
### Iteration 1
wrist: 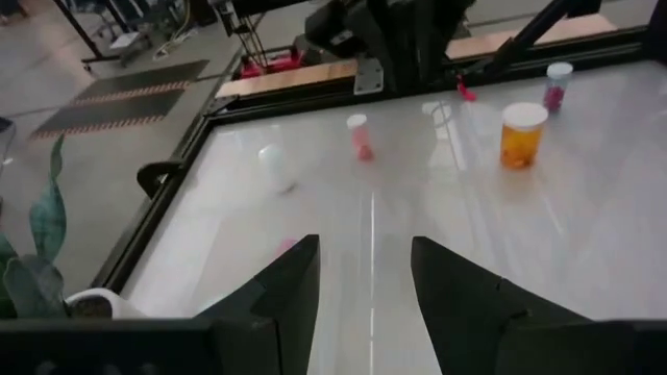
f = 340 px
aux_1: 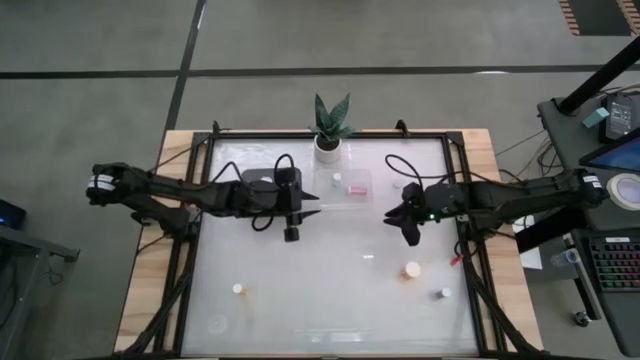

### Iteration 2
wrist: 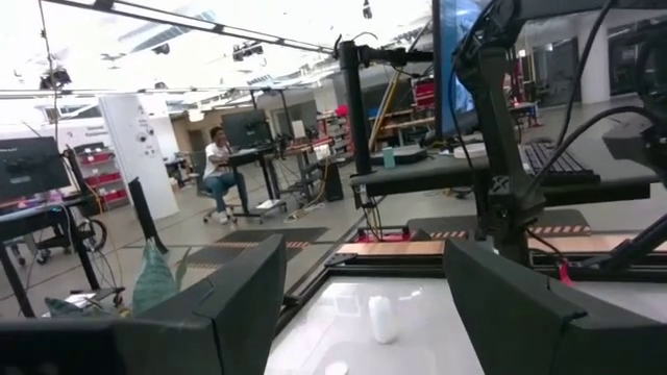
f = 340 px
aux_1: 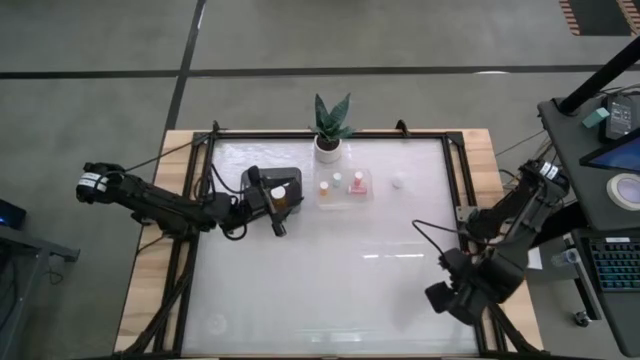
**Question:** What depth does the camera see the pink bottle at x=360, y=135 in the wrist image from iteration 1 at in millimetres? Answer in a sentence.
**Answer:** The pink bottle at x=360, y=135 in the wrist image from iteration 1 sits about 450 millimeters away.

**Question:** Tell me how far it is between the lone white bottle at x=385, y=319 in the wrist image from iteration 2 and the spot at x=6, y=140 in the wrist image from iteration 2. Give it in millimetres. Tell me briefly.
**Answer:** ~2923 millimeters

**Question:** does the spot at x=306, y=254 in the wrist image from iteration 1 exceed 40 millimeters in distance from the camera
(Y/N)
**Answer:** Y

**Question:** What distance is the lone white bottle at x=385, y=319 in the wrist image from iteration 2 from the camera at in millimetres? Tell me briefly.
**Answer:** 487 millimeters from the camera.

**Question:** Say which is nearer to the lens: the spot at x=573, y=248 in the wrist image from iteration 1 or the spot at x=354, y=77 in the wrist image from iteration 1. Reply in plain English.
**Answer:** Looks like the spot at x=573, y=248 in the wrist image from iteration 1.

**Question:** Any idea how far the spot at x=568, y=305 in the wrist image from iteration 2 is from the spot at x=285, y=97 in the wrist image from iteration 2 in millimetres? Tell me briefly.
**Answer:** ~5255 millimeters

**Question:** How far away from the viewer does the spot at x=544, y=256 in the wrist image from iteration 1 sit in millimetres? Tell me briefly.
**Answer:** 316 millimeters.

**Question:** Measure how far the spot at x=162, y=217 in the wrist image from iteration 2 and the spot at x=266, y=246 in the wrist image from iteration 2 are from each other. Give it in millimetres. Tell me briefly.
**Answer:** 5222 millimeters or so.

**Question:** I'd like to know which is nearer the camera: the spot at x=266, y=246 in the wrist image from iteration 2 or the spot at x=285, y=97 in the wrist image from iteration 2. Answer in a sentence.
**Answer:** The spot at x=266, y=246 in the wrist image from iteration 2 is closer to the camera.

